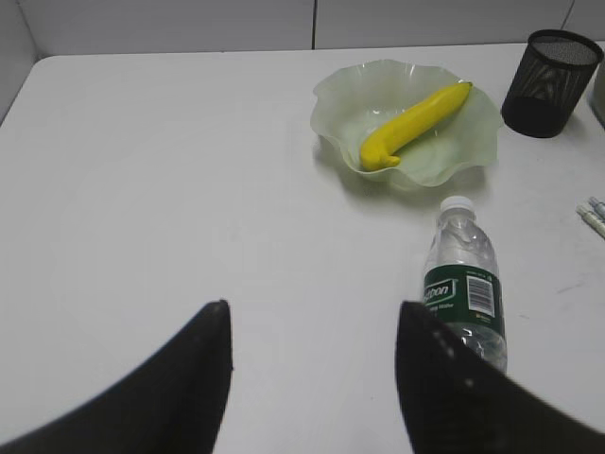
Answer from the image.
<question>gripper pushed 80 centimetres where it points... still short of the banana seen at (x=423, y=115)? True or false?</question>
<answer>false</answer>
<question>gripper pushed 10 centimetres where it points... still short of the bottle seen at (x=463, y=293)? True or false?</question>
<answer>true</answer>
<question>L/R offset to the banana seen at (x=423, y=115) from the tips? (in centimeters) Digits only. Use signs: + is right.</question>
<answer>+13.0</answer>
<question>Is the bottle seen at (x=463, y=293) sitting left or right of the fingertips?</question>
<answer>right</answer>
